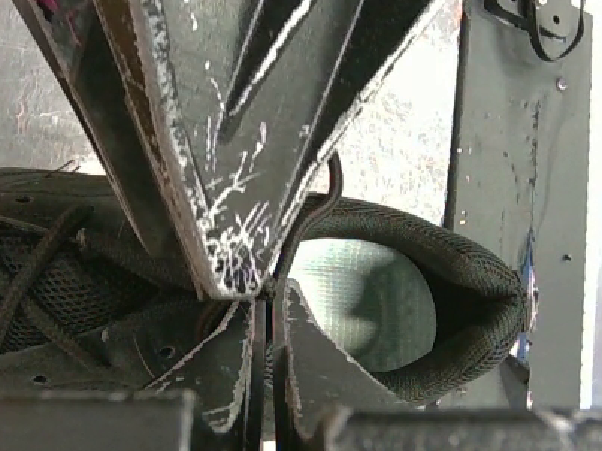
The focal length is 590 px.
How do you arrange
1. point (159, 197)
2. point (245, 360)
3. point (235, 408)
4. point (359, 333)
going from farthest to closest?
point (359, 333) → point (159, 197) → point (245, 360) → point (235, 408)

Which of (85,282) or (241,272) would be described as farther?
(85,282)

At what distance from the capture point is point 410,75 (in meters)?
0.324

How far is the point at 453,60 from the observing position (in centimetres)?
34.2

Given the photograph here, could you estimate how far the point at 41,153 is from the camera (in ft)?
0.733

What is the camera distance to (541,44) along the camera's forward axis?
36.4cm

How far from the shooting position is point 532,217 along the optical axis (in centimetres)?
36.0

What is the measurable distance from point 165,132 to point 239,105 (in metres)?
0.013

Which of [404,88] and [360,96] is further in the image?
[404,88]

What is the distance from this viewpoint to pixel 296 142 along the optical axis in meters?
0.104

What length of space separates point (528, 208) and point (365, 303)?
17.7 cm

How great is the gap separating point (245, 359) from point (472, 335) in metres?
0.106

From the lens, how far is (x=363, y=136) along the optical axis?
0.997 ft

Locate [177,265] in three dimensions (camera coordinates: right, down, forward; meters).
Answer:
(-0.029, 0.009, 0.135)

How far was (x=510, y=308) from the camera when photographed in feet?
0.596

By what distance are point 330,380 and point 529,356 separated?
0.972 ft

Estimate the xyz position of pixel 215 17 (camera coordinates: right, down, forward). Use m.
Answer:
(-0.012, -0.029, 0.081)

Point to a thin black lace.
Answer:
(306,226)
